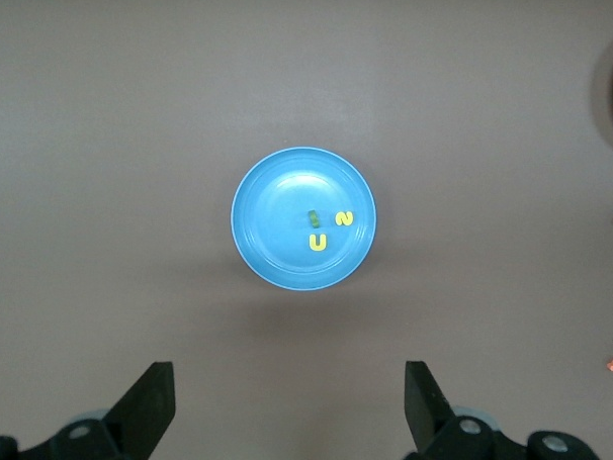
- From the tips of the fingers, how far is it to the yellow arch letter at (316, 247) (millimeters)? Digits only.
= 389
- How deep is the blue plate at (304, 206) relative to the fingertips, in the gripper's pointing direction (millimeters)? Digits only.
= 391
- Looking through the gripper camera, what's the vertical distance between the gripper's aim line and the blue plate at (304, 206) (millimeters)?
= 49 up
